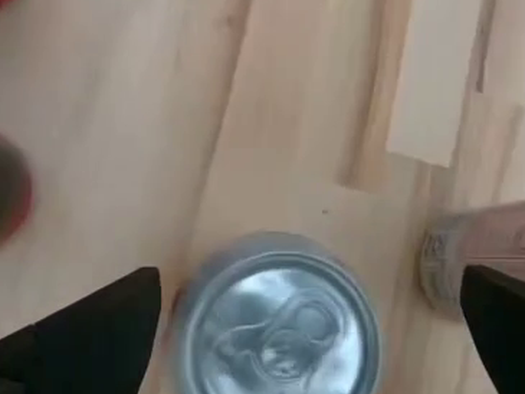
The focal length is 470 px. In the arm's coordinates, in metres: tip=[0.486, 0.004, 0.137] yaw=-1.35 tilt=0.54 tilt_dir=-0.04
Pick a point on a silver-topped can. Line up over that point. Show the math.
Silver-topped can: at (276, 344)
Where the gripper would land: (301, 282)
Gap right in the picture ≈ -0.007 m
Gap up in the picture ≈ -0.016 m
Picture right, in the arm's axes = (cos(yaw), sin(yaw)) = (cos(-1.35), sin(-1.35)) = (0.219, -0.976)
Picture up, in the arm's axes = (-sin(yaw), cos(yaw)) = (0.976, 0.219)
Move = gap right × picture right + gap up × picture up = -0.007 × (0.219, -0.976) + (-0.016) × (0.976, 0.219) = (-0.017, 0.003) m
New position = tip + move = (0.486, 0.004) + (-0.017, 0.003) = (0.469, 0.007) m
Distance to move = √((-0.017)² + 0.003²) = 0.017 m
Lined up to begin with (within 0.02 m)? 0.017 < 0.02, so yes
